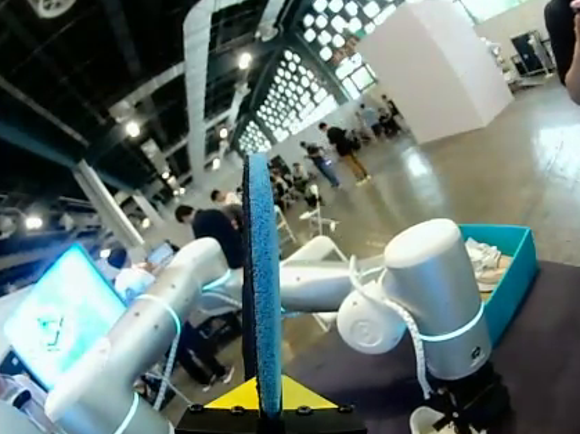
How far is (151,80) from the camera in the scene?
5.452 m

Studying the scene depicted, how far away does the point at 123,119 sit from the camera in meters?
5.814

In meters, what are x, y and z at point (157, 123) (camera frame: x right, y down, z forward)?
(-3.438, -2.626, 6.945)

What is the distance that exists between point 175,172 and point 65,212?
125.32 inches

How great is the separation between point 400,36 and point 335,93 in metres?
2.949

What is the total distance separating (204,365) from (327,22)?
7641mm

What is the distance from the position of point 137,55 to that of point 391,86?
17.054 feet

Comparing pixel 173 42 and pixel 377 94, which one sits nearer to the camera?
pixel 173 42

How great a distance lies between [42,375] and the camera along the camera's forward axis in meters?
1.358

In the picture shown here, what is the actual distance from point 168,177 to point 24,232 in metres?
4.046

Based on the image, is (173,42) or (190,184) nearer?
(173,42)

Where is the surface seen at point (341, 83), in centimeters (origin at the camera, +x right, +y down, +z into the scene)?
(139.0, -365.3, 723.6)

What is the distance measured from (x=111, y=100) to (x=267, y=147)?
4098 millimetres

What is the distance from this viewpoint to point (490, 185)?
2.727 m

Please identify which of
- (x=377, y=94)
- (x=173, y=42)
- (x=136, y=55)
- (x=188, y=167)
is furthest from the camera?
(x=188, y=167)

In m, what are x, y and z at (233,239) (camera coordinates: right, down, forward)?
(-0.548, 0.215, 2.780)

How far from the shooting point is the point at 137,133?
20.890ft

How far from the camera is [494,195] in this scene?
8.251ft

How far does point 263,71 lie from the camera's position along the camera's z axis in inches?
298.17

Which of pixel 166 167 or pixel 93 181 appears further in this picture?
pixel 166 167

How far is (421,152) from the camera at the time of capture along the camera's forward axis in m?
5.523

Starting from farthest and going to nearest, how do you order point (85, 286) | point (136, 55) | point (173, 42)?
point (173, 42) → point (136, 55) → point (85, 286)

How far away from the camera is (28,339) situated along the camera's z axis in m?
1.355
